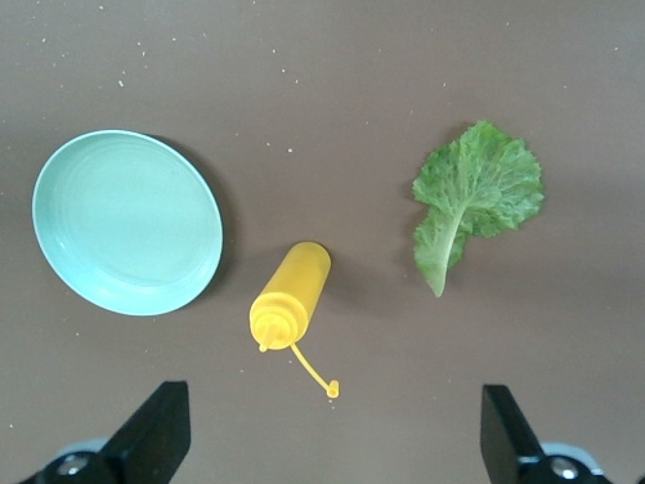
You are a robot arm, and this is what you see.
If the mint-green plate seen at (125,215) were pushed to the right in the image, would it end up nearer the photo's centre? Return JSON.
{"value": "yes"}
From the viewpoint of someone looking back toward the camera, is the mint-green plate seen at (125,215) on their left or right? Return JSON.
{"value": "right"}
